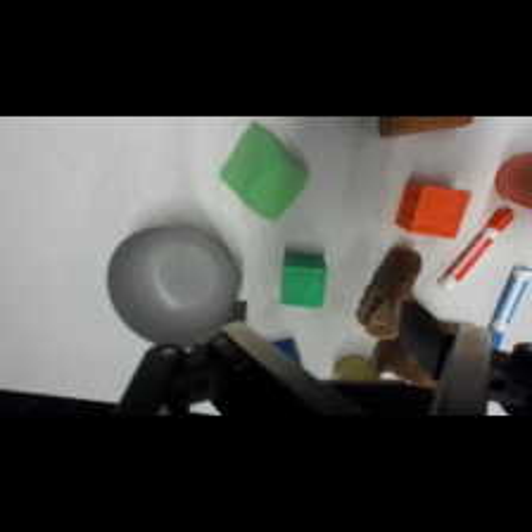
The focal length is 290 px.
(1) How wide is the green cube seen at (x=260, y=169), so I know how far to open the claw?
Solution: 98 mm
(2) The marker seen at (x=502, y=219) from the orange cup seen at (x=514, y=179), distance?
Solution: 58 mm
